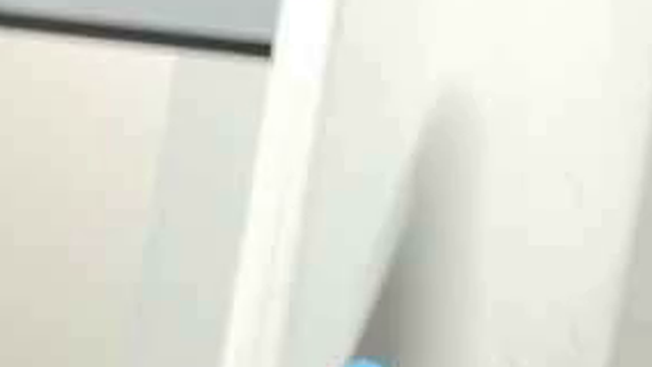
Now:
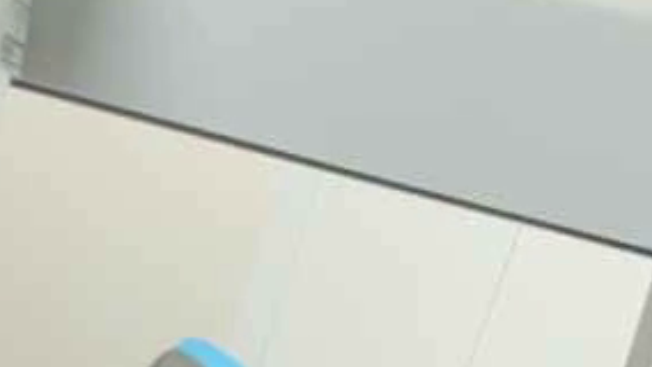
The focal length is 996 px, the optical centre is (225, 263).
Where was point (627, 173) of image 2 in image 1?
[231, 15]
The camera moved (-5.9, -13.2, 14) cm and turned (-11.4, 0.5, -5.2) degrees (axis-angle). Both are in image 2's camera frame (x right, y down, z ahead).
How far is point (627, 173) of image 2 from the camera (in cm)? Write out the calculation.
Same point in image 1: (231, 15)
Lens distortion: small
With the camera's turn undone = (231, 15) rotated by (11.4, -0.5, 5.2) degrees = (256, -208)
Shift in y = -208 - 173 = -381 px
Pixels from centre = -208 - 263 = -471 px
Depth = (focal length · move down - pixels from centre · move ahead) / shift = (996 · (-13.2) - (-471) · 14) / (-381) = (-13147.2 - (-6594)) / (-381) = -6553.2 / (-381) = 17.2 cm
